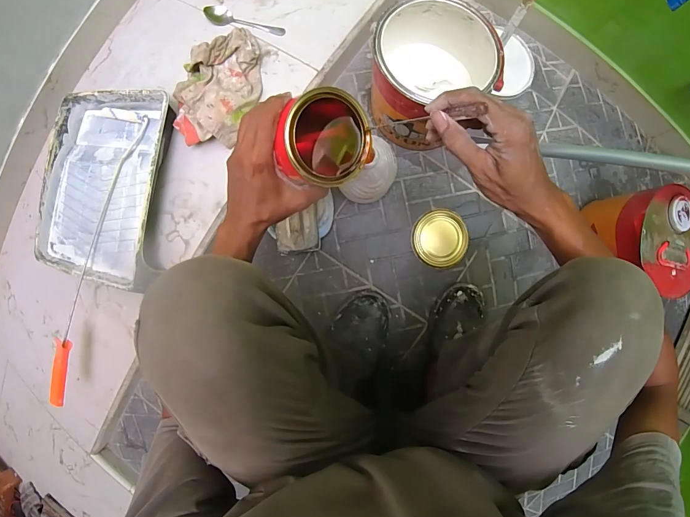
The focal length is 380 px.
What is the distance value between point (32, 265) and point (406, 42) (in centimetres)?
92.4

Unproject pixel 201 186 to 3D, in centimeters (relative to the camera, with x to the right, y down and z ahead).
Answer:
(-24.6, -12.0, 60.9)

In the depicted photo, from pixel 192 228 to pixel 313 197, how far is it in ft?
0.94

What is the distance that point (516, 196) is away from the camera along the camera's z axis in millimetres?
299

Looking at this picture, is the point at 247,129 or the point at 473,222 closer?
the point at 247,129

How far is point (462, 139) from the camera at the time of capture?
29.1cm

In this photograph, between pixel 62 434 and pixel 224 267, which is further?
pixel 62 434

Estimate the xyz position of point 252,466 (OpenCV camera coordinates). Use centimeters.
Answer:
(-7.5, 17.6, 27.5)

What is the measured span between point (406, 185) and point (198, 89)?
0.40 meters

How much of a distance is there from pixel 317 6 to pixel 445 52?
0.821 feet

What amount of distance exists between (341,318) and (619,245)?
1.549 feet

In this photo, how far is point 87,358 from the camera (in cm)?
64.9

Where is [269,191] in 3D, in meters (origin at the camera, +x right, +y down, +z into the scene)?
(-0.083, -0.073, 0.405)

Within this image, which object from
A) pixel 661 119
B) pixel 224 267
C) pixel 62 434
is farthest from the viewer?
pixel 62 434

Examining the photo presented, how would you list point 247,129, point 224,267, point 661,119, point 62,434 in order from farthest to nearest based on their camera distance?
point 62,434 > point 661,119 > point 247,129 > point 224,267

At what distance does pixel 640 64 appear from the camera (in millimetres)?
488

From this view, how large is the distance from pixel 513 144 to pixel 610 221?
435 millimetres

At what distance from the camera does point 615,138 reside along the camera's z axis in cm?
63.5

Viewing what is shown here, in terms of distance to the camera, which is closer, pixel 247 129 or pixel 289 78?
pixel 247 129

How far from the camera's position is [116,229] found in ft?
1.89

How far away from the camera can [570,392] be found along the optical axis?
0.21 meters

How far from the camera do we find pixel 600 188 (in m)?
0.64

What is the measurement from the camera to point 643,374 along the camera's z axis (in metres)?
0.20
